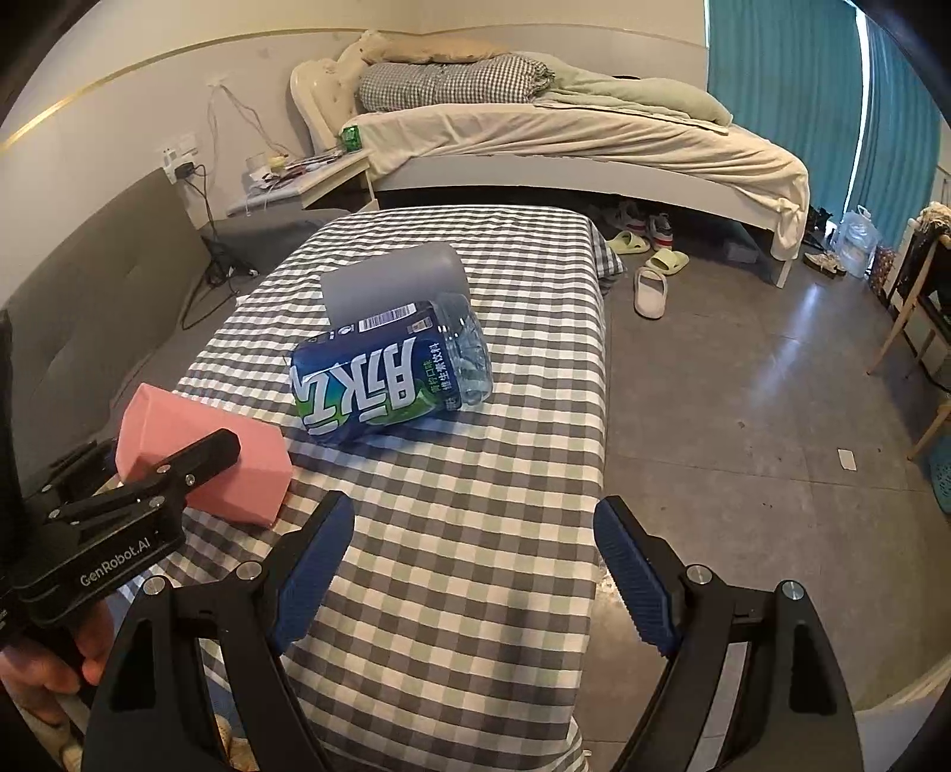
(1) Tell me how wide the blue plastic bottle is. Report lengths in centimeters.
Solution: about 6.3 cm
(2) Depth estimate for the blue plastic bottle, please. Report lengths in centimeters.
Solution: about 19.0 cm
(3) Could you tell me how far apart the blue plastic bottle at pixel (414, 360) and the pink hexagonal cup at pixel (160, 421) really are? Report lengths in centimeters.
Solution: about 13.9 cm
